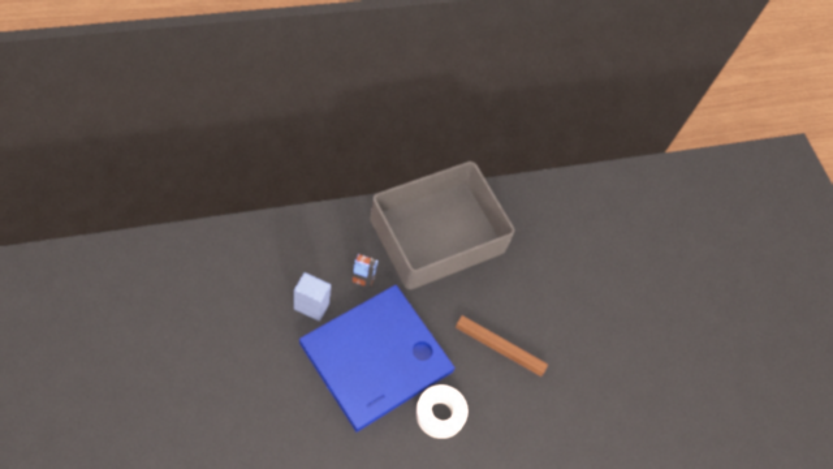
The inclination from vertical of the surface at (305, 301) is 1°.
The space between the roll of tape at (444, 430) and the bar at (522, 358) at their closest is 90 millimetres.
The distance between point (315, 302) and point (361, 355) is 96 millimetres.
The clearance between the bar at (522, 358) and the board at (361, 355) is 42 millimetres.
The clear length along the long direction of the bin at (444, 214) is 166 millimetres.
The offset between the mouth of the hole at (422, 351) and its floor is 12 millimetres.
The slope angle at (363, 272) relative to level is 90°.
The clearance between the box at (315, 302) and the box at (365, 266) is 50 millimetres.
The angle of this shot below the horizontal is 60°.
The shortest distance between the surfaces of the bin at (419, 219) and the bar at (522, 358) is 70 millimetres.
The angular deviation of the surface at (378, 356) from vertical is 90°.
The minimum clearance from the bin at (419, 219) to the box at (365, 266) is 39 millimetres.
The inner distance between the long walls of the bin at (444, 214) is 131 millimetres.
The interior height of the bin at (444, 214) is 57 millimetres.
